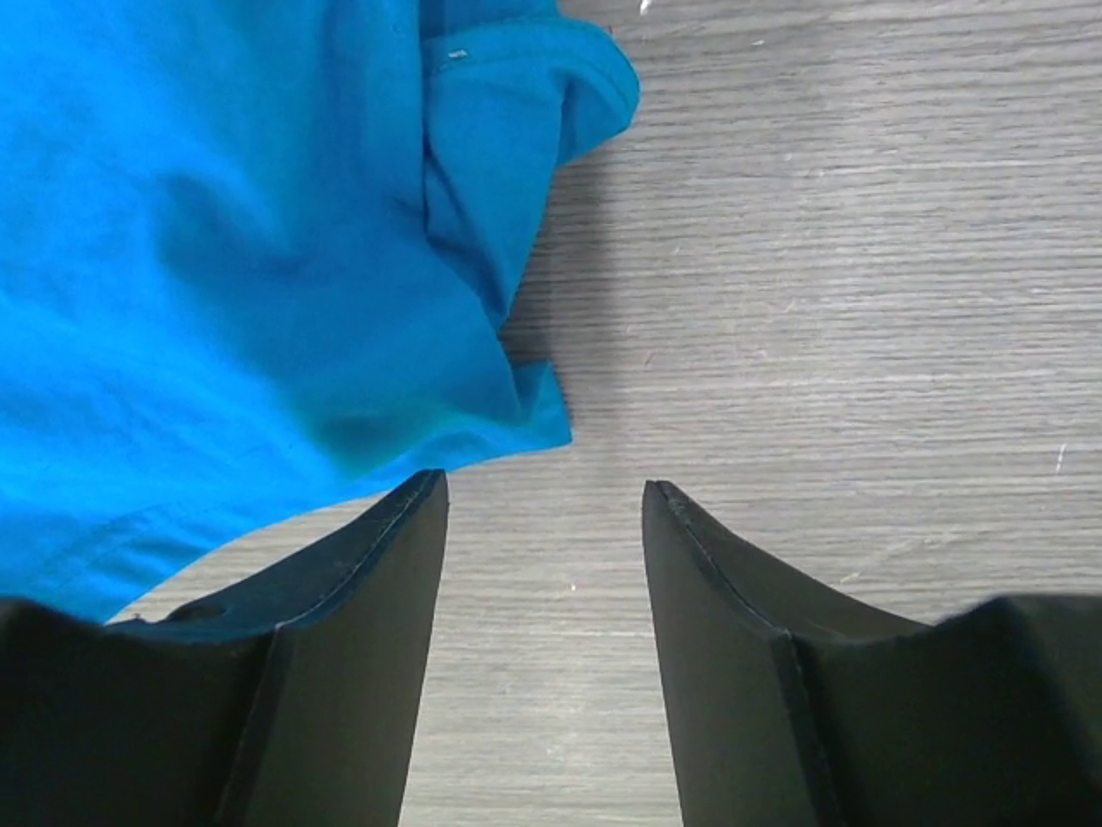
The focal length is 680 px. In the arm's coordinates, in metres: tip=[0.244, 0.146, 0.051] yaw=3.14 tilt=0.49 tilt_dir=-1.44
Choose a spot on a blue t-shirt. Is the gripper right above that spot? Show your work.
Blue t-shirt: at (272, 205)
Spot straight below the gripper: (551, 435)
Error right in the picture ≈ -0.049 m
Error up in the picture ≈ 0.061 m
Picture right, in the arm's axes = (cos(yaw), sin(yaw)) = (cos(3.14), sin(3.14)) = (-1.000, 0.002)
Picture up, in the arm's axes = (-sin(yaw), cos(yaw)) = (-0.002, -1.000)
Move = error right · picture right + error up · picture up = -0.049 · (-1.000, 0.002) + 0.061 · (-0.002, -1.000) = (0.049, -0.061) m
Goal = tip + move = (0.244, 0.146) + (0.049, -0.061) = (0.293, 0.085) m
Distance to move = √(0.049² + (-0.061)²) = 0.078 m
Lined up (within 0.02 m)? 0.078 ≥ 0.02, so no
